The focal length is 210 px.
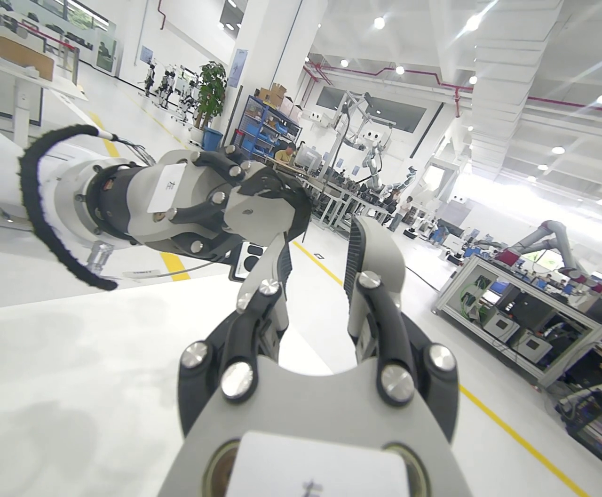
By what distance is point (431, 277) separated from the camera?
4.286m

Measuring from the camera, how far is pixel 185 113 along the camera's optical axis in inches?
220.89

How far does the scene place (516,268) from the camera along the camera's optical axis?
2657 millimetres

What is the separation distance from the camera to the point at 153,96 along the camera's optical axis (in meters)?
6.131

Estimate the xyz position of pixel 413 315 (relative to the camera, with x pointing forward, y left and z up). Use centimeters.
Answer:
(248.2, -112.0, -98.2)

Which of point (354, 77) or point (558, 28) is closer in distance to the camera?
point (558, 28)

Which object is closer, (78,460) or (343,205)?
(78,460)

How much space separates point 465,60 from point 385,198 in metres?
3.309

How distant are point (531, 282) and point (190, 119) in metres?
7.680

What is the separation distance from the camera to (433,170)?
622.9cm

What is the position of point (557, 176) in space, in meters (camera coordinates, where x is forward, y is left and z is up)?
(5.410, -6.158, 1.455)

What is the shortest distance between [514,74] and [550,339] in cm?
424.4

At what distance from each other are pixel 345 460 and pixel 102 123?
493.8 cm

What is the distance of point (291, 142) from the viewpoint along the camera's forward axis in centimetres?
473.2

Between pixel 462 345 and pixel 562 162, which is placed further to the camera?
pixel 562 162

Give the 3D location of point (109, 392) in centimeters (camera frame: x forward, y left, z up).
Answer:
(27.1, 27.2, -20.7)

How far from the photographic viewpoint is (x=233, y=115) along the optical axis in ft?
15.279

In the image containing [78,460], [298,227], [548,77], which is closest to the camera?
[298,227]

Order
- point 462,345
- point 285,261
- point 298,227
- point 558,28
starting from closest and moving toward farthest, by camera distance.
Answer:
point 285,261, point 298,227, point 462,345, point 558,28

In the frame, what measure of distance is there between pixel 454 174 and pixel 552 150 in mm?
1961

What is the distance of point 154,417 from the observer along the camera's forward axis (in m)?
0.271

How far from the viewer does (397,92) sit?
6277 mm

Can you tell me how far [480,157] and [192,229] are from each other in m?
7.816
